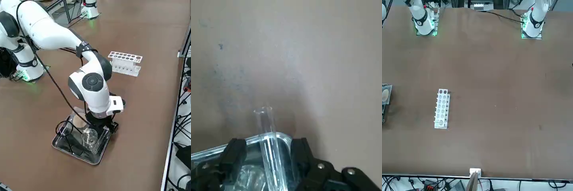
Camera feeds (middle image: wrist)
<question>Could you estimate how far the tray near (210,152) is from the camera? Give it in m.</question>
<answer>Somewhere near 0.175 m.</answer>
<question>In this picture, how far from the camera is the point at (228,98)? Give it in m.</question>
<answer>Approximately 0.185 m.</answer>
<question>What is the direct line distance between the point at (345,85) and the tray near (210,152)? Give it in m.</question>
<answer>My estimate is 0.180 m.</answer>
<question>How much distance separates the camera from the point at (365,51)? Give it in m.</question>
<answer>I'd say 0.191 m.</answer>
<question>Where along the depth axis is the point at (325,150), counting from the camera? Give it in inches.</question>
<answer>That's 7.4 in.</answer>
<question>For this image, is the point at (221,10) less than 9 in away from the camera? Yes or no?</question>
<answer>Yes</answer>
